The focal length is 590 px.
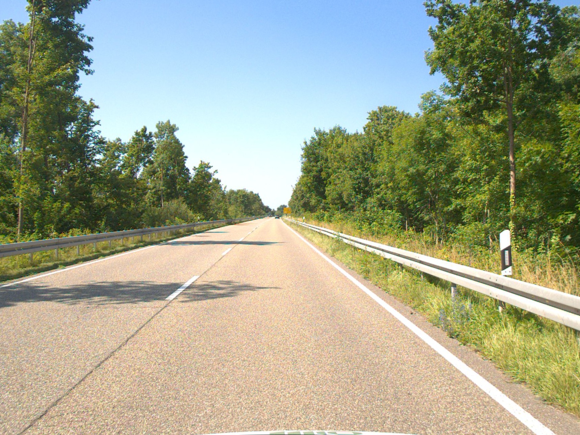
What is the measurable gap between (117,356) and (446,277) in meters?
5.80

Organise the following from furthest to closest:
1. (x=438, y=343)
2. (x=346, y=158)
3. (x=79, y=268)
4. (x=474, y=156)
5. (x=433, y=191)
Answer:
(x=346, y=158) > (x=433, y=191) > (x=474, y=156) > (x=79, y=268) > (x=438, y=343)

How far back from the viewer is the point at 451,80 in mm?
18552

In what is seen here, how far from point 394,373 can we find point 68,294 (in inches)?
300

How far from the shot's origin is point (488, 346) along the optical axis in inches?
257

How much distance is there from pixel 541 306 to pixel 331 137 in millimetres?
69391

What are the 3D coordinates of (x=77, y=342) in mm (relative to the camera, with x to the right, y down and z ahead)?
(-2560, 1429, 7022)

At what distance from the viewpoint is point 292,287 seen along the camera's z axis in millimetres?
12385

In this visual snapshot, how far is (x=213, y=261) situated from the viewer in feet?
61.6

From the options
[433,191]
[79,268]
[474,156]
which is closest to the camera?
[79,268]

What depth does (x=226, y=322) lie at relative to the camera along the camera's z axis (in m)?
8.25

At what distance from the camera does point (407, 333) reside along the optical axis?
7.71m

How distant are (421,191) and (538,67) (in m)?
11.8

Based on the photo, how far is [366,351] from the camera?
21.8 ft

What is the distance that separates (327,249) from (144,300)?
48.6 feet

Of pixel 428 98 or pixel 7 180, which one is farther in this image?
pixel 7 180

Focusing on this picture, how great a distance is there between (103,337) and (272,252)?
16.4 m

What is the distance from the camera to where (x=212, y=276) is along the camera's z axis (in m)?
14.3

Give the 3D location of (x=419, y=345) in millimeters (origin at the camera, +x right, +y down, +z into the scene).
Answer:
(1525, 1429, 6882)

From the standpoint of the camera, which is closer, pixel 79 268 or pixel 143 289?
pixel 143 289

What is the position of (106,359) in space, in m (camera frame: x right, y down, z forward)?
(-1.94, 1.43, 6.17)

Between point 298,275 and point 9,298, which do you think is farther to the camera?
point 298,275

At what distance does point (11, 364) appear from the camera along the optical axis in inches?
236
